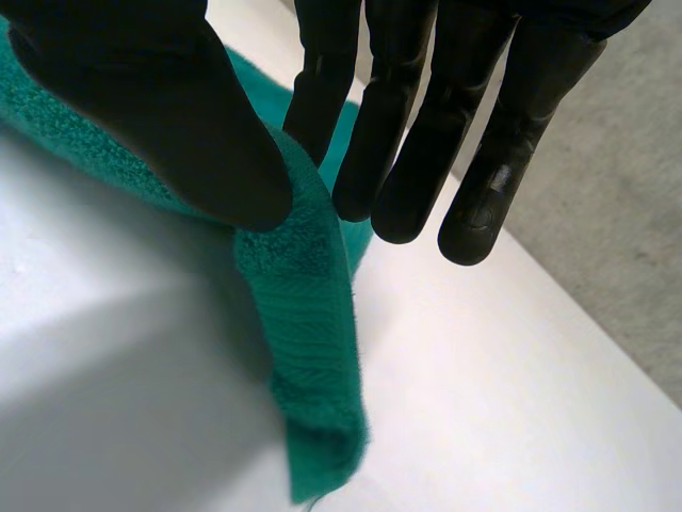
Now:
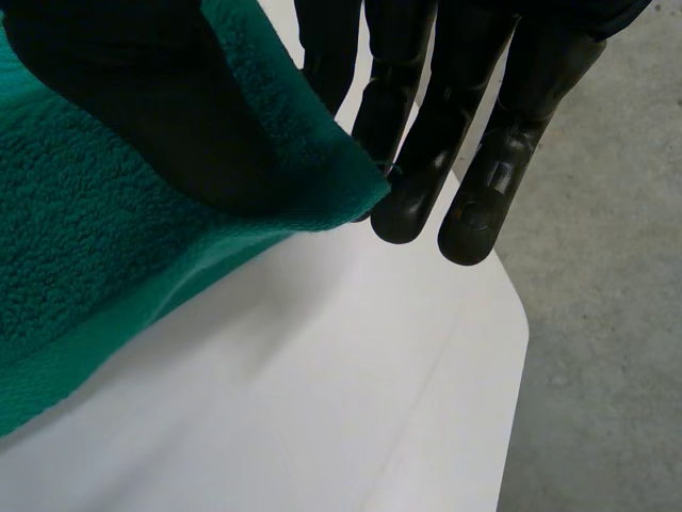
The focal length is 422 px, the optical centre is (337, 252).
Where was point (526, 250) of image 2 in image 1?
[671, 360]
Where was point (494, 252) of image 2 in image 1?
[637, 366]
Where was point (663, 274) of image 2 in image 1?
out of view
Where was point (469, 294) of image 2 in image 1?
[644, 420]
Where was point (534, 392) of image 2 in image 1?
out of view
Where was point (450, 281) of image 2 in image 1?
[624, 410]
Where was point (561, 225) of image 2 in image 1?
out of view
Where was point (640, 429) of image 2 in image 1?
out of view
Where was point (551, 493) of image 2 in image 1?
out of view
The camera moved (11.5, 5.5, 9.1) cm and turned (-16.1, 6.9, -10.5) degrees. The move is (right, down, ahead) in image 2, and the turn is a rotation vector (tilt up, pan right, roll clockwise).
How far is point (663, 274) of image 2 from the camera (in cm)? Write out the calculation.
In image 1: out of view, so can't triangulate
Depth ≈ 50.9 cm
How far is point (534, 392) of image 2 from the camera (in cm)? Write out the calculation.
In image 1: out of view, so can't triangulate
Depth ≈ 64.6 cm
